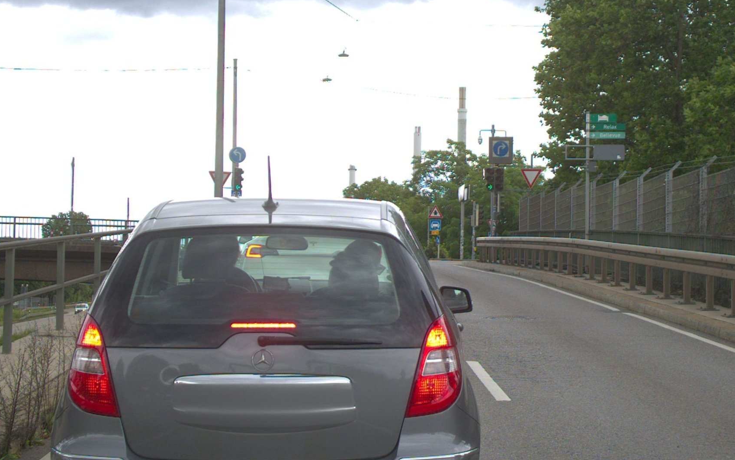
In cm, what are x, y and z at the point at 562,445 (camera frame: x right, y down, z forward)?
(129, 142, 983)

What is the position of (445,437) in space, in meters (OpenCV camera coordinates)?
(0.30, 0.79, 5.71)

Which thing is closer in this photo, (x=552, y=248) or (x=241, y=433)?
(x=241, y=433)

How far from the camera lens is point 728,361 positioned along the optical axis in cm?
1531

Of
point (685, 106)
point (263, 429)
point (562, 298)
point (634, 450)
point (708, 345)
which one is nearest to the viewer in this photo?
point (263, 429)

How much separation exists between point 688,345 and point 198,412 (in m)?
12.2

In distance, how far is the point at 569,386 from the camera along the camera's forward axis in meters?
13.1

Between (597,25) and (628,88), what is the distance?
2.44m

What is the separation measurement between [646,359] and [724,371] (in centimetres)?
115

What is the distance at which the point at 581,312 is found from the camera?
2254 cm

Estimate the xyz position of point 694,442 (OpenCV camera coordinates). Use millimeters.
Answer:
(2183, 1407, 9870)

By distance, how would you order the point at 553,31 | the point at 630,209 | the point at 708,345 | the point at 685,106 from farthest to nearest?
the point at 685,106, the point at 553,31, the point at 630,209, the point at 708,345

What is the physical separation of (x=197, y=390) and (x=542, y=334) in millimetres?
13015

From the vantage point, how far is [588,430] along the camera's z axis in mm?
10522

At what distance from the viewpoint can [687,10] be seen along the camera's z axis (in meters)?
37.3

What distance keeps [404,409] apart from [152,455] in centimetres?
99

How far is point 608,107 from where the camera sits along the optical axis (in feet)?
135

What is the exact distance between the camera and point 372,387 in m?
5.72

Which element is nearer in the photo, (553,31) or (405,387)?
(405,387)

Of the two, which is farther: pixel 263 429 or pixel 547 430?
pixel 547 430

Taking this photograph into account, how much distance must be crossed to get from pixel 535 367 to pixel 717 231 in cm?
1099

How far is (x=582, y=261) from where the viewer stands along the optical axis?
32785mm

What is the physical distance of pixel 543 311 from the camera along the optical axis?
22.4 m
